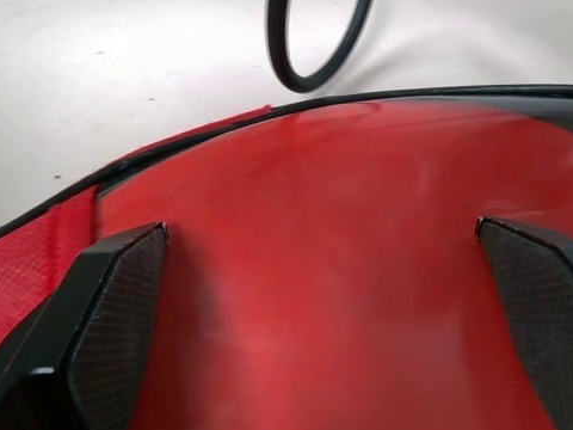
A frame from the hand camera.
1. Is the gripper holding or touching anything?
The gripper's fingers are open on either side of a smooth red surface with black edging, and they look to be right up against it or very close to it.
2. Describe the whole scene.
A large, glossy red object with a black piped edge fills most of the view, with some red mesh-like fabric at the left. Two dark, ridged gripper fingers reach in from the lower left and right. Behind is a pale surface with a few dark specks, and a black loop hangs into view at the top.
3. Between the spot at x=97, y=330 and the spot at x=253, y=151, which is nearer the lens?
The spot at x=97, y=330.
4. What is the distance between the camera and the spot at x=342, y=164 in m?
About 0.113 metres.
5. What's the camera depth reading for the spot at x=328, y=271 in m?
About 0.100 metres.
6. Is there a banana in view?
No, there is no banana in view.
